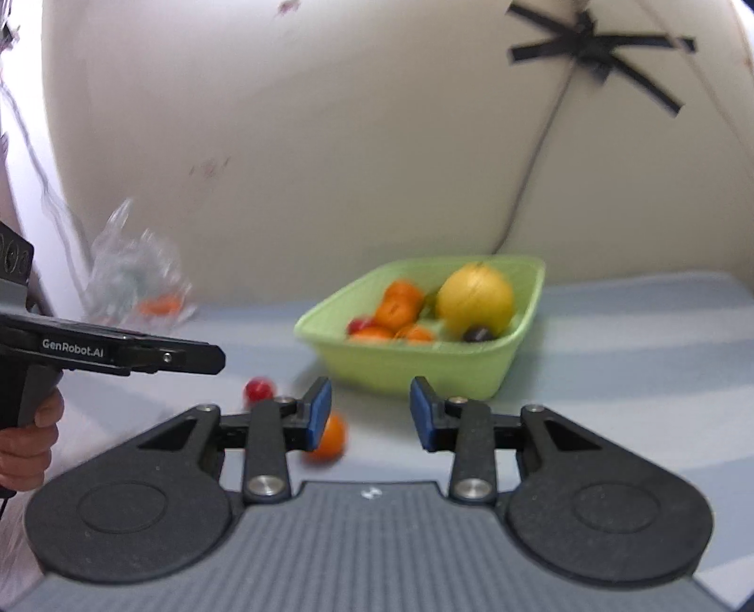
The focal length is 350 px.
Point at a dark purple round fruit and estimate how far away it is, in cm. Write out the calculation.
Pixel: (475, 334)
Opposite edges: (463, 334), (493, 334)
Size in pixels = 493 - 463 = 30 px
Actual size ≈ 2.4 cm
Distance = focal length · actual size / size in pixels = 350 · 2.4 / 30 = 28.0 cm
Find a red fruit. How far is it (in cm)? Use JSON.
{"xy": [260, 387], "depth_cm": 27.5}
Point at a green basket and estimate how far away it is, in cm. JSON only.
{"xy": [459, 368], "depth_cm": 20.8}
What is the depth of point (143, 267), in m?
0.55
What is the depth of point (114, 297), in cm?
53.7
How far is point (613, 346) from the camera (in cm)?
23.8
